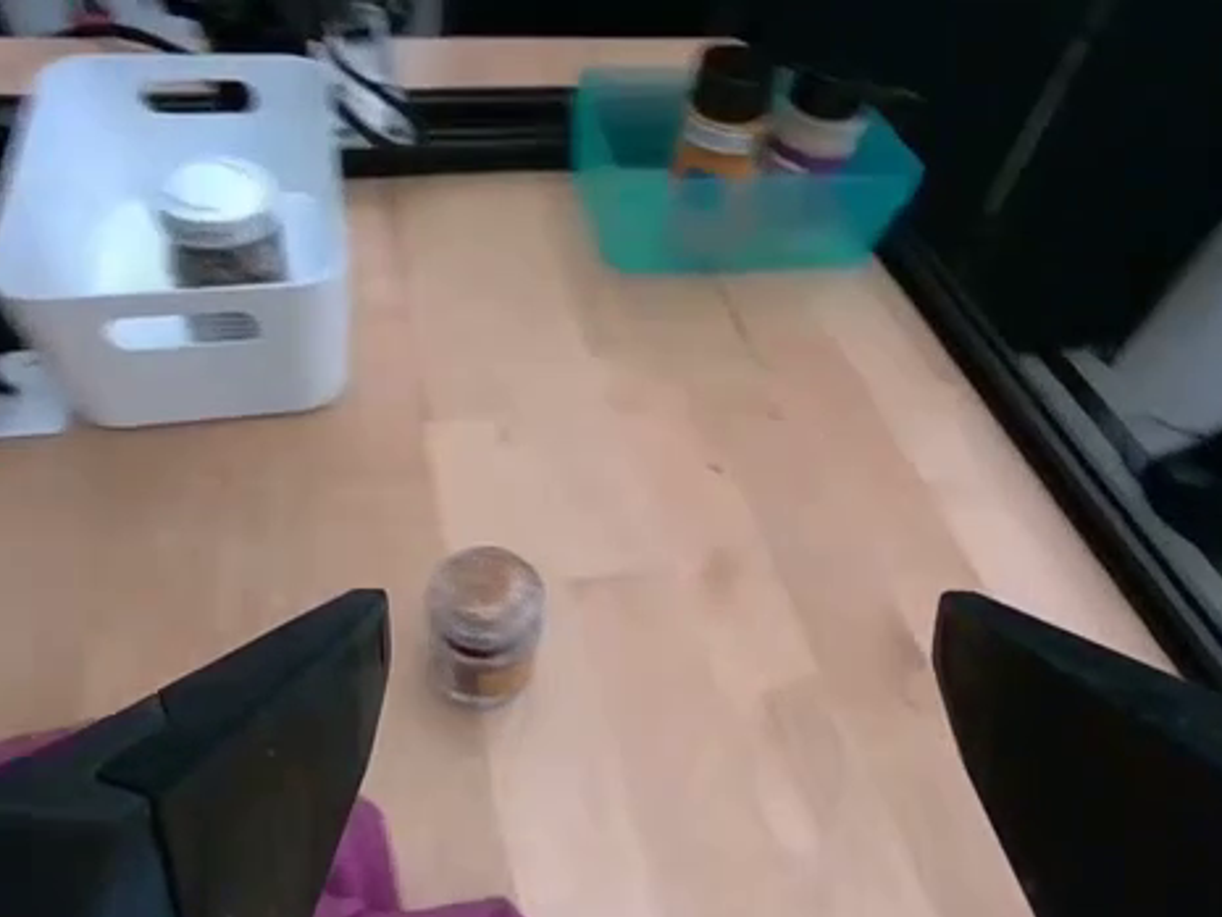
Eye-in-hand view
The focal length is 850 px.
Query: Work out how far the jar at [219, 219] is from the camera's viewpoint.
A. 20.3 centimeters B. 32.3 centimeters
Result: B
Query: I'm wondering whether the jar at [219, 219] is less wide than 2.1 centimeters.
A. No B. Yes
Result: A
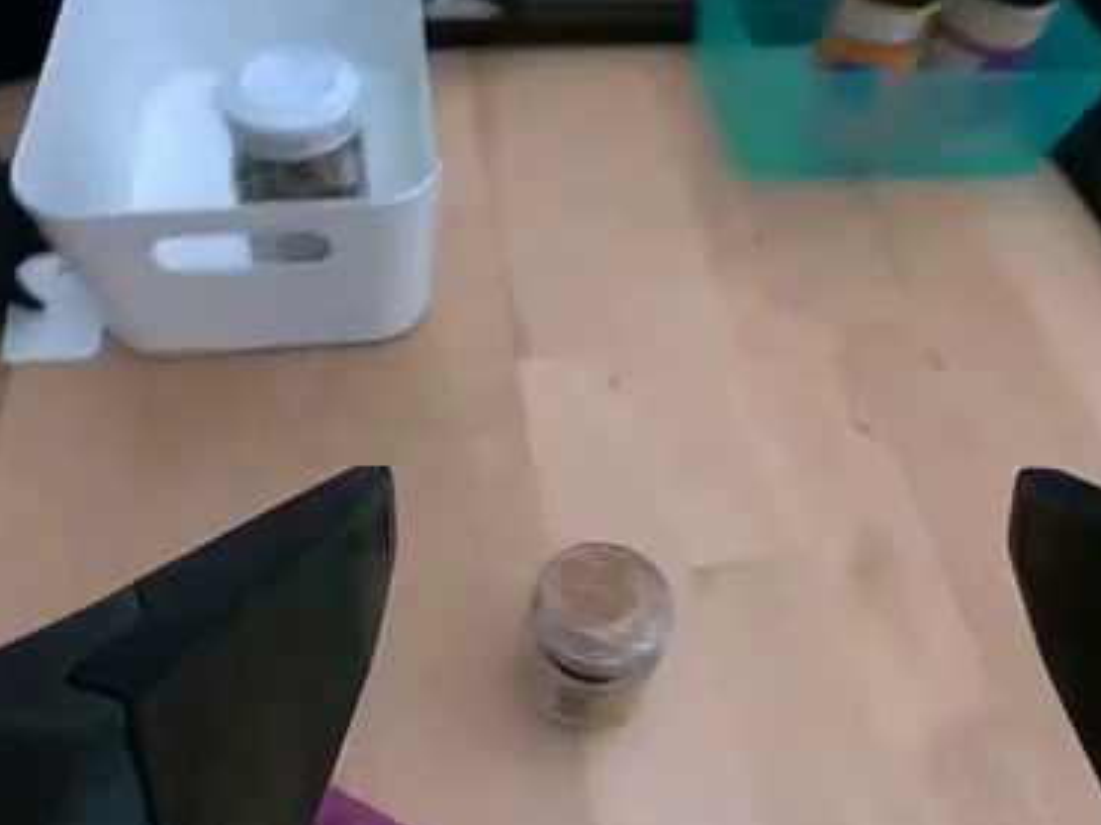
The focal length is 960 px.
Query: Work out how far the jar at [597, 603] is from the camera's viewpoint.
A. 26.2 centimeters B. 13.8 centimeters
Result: A
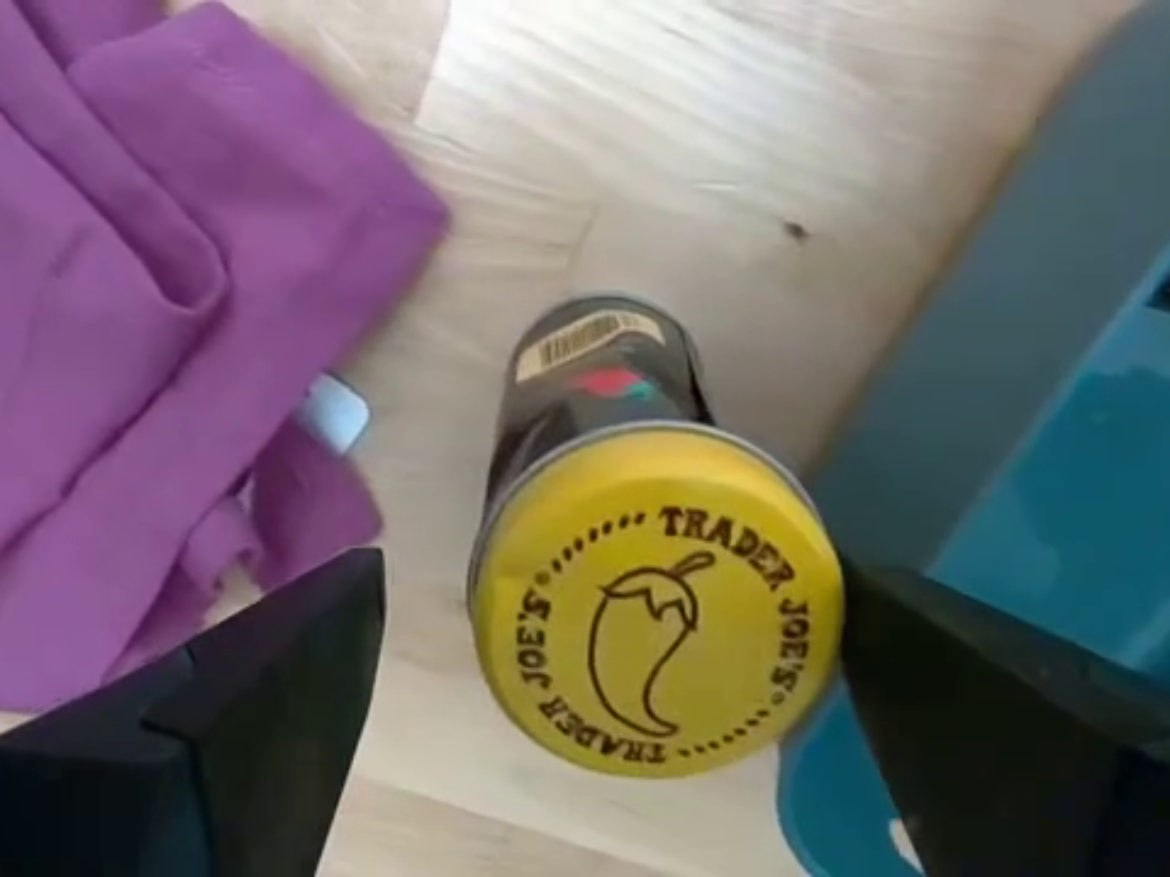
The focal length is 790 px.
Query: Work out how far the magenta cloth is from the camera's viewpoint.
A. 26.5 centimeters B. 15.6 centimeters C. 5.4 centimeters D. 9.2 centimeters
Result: B
